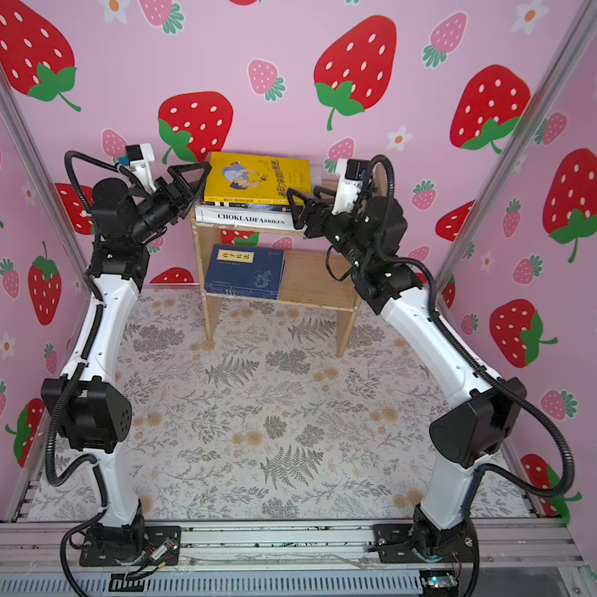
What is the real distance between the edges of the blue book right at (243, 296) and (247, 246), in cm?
13.8
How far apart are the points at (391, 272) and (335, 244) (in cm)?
11.5
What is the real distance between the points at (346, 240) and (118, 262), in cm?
38.9
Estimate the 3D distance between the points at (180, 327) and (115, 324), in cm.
58.6
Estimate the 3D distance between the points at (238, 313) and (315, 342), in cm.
26.4
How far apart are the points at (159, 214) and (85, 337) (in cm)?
25.5
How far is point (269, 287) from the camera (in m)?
0.889
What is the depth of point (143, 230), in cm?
64.0
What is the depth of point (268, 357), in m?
1.064
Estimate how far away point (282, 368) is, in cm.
103.8
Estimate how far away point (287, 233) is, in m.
0.756
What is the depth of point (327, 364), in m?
1.047
